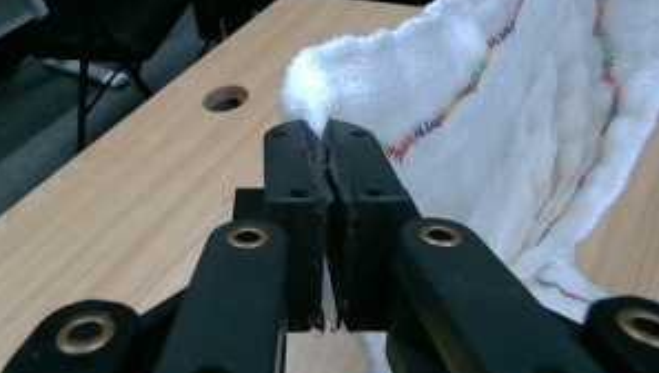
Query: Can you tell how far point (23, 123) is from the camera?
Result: 168.1 centimetres.
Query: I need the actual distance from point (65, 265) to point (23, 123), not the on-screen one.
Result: 165.1 centimetres.
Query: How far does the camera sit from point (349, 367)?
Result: 28.7 centimetres.
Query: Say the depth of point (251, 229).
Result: 7.6 centimetres.
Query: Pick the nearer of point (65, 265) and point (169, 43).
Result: Point (65, 265).
